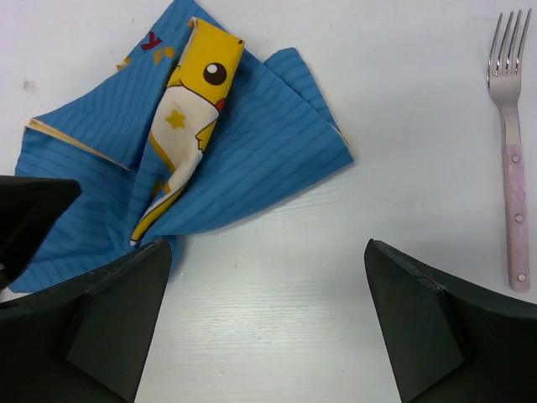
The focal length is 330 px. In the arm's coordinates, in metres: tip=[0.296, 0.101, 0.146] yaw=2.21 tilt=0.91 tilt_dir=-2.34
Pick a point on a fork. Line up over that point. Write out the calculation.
Fork: pixel (504, 71)
Going straight down, the gripper lands at: (301, 230)
Gap right in the image ≈ 0.163 m
Gap up in the image ≈ 0.126 m
Image right, in the arm's axes = (cos(yaw), sin(yaw)) = (cos(2.21), sin(2.21)) = (-0.597, 0.803)
Image up, in the arm's axes = (-sin(yaw), cos(yaw)) = (-0.803, -0.597)
Move = gap right × image right + gap up × image up = 0.163 × (-0.597, 0.803) + 0.126 × (-0.803, -0.597) = (-0.198, 0.056) m
Goal = tip + move = (0.296, 0.101) + (-0.198, 0.056) = (0.098, 0.157) m
Distance to move = √((-0.198)² + 0.056²) = 0.206 m
Lined up already (within 0.02 m)? 0.206 ≥ 0.02, so no
